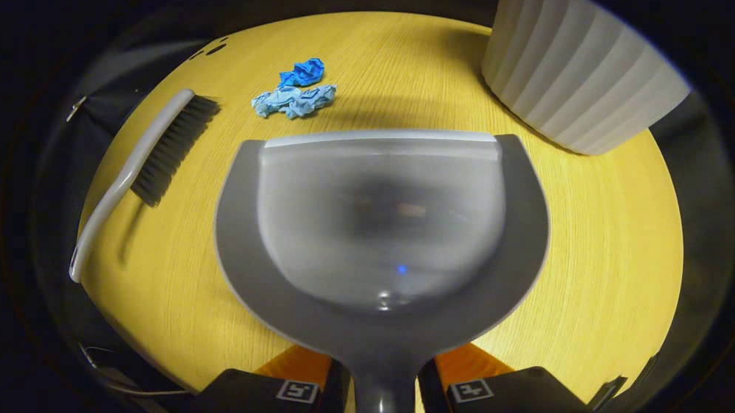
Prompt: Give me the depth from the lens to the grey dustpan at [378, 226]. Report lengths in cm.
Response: 15.4 centimeters, roughly.

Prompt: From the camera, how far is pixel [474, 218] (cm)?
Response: I'd estimate 15.0 centimeters.

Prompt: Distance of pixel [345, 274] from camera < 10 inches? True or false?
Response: true

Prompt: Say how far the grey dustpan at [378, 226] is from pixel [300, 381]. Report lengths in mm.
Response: Straight line: 114 millimeters.

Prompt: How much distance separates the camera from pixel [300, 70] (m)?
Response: About 0.209 meters.

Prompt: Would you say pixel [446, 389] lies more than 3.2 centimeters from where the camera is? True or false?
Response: true

